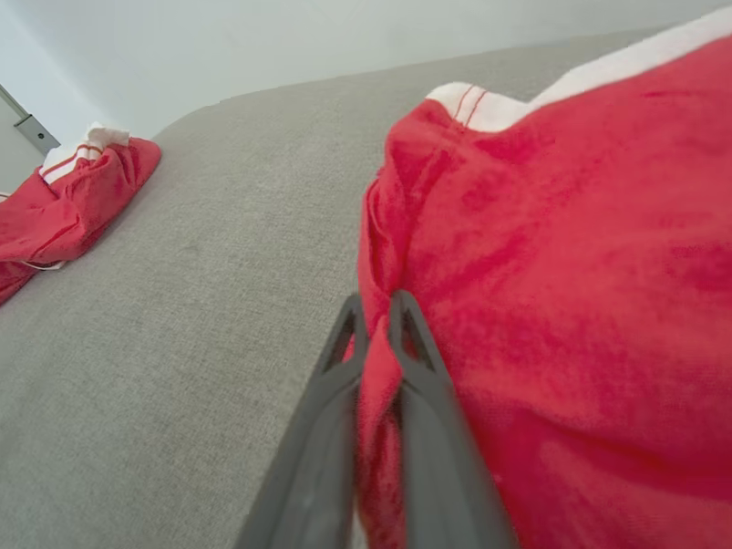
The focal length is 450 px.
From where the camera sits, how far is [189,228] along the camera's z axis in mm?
302

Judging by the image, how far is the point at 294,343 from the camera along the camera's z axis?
19.2cm

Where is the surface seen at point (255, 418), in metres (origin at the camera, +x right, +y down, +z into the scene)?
(-0.044, 0.057, 0.178)

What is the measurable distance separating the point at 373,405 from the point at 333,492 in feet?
0.058

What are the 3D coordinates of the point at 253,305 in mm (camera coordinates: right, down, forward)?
(-54, 15, 220)

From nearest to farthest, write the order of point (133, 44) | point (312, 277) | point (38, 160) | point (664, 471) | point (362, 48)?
point (664, 471) < point (312, 277) < point (362, 48) < point (133, 44) < point (38, 160)

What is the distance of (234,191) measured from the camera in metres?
0.311

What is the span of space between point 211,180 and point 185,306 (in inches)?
5.24

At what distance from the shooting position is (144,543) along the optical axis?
168 mm

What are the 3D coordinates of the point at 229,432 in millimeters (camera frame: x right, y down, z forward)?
(-55, 64, 179)

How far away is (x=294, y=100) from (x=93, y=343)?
255mm

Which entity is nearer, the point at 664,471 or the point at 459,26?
the point at 664,471

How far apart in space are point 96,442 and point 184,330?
0.066 m

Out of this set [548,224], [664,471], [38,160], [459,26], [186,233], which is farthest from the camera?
[38,160]

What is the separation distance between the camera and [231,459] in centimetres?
17.1

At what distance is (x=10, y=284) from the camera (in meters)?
0.374

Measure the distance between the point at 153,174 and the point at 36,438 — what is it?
255 mm

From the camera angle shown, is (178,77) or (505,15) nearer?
(505,15)

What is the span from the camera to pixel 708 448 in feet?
0.272

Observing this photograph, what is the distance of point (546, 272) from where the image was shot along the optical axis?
11.0 centimetres

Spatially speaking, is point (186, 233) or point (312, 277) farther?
point (186, 233)

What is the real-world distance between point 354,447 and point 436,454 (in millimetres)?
14

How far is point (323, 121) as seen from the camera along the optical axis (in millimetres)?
337
